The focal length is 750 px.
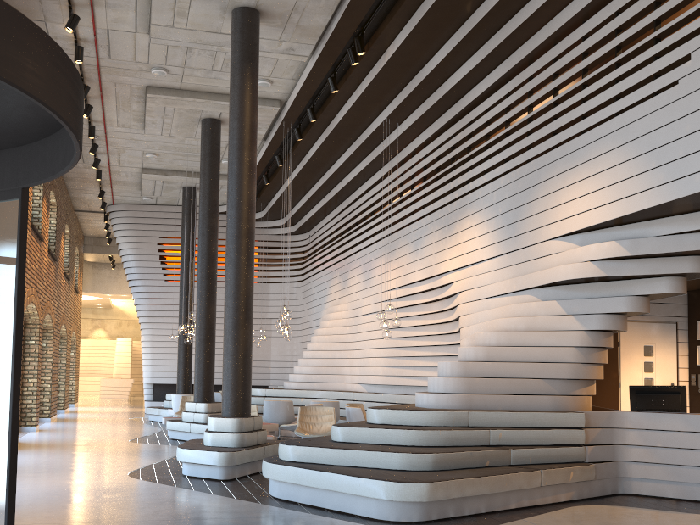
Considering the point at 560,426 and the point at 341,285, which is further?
the point at 341,285

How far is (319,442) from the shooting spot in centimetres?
774

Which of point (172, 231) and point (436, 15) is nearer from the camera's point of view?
point (436, 15)

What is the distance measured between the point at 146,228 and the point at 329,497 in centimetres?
1645

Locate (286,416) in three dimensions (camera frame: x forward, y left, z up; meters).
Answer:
(13.81, 1.20, -2.89)

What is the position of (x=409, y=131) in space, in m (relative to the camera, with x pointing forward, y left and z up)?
(13.02, -1.01, 2.21)

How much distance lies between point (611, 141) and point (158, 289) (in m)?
16.4

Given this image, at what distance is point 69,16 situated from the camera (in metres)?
10.2

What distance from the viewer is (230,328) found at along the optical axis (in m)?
9.34

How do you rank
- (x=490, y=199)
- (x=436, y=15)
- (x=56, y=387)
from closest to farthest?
(x=436, y=15) < (x=490, y=199) < (x=56, y=387)

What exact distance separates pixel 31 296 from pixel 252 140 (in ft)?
21.2

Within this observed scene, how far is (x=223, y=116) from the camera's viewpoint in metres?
14.1

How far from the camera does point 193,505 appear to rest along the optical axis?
22.6ft

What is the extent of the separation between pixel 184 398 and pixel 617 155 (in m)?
10.7

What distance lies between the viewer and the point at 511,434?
305 inches

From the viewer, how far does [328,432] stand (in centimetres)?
1118

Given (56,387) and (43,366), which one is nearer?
(43,366)

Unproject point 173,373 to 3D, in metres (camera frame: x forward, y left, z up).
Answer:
(21.70, 5.22, -3.28)

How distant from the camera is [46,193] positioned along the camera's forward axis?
51.0ft

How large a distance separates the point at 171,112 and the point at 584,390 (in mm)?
9028

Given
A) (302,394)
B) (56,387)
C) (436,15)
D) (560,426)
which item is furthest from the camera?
(56,387)

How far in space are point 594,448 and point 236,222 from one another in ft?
16.4

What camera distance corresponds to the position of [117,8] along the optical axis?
404 inches
